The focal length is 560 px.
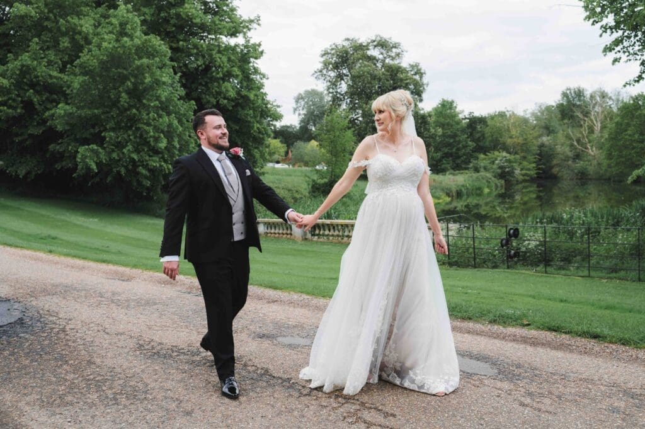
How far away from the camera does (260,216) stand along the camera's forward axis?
25.0 m

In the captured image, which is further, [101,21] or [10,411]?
[101,21]

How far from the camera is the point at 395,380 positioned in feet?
15.4

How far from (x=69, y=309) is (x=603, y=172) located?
67.3 meters

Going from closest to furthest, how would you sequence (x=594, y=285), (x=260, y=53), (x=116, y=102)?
(x=594, y=285)
(x=116, y=102)
(x=260, y=53)

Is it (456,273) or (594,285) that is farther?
(456,273)

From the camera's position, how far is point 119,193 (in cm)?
2942

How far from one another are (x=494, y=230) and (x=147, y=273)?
12.1m

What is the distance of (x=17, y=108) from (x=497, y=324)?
25.8 metres

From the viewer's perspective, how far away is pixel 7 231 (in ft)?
57.5

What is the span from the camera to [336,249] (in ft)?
61.7

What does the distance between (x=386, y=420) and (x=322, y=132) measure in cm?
3321

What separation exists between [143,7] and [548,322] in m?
28.2

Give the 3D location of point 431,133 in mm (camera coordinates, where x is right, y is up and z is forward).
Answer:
(10119, 7567, 52219)

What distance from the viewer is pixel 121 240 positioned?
18.2m

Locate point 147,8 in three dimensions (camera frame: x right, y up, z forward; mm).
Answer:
(-9102, 10687, 29094)

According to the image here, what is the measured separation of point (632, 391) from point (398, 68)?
49276mm

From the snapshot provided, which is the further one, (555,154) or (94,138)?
(555,154)

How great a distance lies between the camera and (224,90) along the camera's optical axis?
30.2m

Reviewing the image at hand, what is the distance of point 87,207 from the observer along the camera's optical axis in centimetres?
2719

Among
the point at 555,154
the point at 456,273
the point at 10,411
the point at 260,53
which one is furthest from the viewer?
the point at 555,154

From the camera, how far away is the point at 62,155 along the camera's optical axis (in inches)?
1144

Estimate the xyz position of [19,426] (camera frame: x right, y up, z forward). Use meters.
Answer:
(-2.09, -1.46, 3.86)
